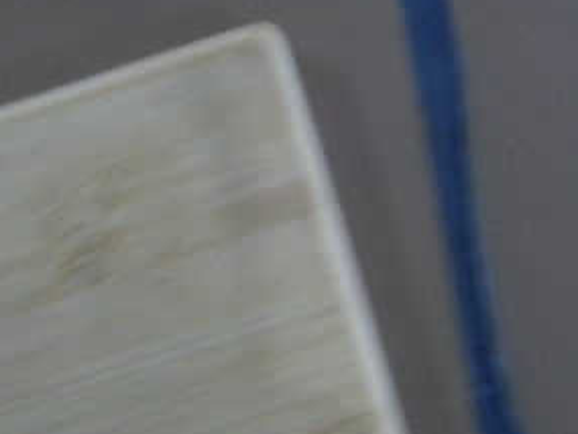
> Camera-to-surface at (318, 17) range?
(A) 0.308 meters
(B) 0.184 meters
(B) 0.184 meters
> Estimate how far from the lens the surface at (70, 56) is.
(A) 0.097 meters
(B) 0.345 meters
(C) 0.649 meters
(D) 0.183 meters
(D) 0.183 meters
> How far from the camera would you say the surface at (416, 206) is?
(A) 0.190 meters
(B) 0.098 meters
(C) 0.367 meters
(A) 0.190 meters
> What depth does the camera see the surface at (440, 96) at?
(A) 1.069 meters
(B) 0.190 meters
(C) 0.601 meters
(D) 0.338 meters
(B) 0.190 meters
